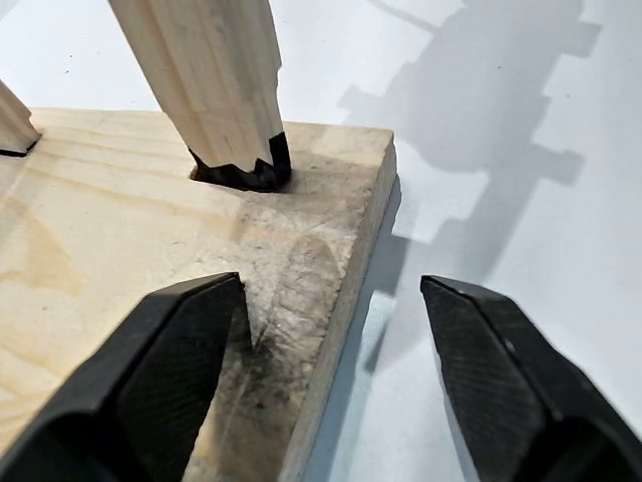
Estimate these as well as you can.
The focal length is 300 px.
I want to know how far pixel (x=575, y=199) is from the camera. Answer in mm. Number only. 124
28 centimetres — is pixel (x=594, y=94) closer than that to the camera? Yes
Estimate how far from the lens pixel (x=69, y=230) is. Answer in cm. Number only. 12.7
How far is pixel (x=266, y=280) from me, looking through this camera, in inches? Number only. 3.9
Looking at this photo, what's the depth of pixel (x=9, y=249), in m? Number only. 0.129
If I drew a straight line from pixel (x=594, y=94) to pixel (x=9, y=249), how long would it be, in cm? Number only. 27.5
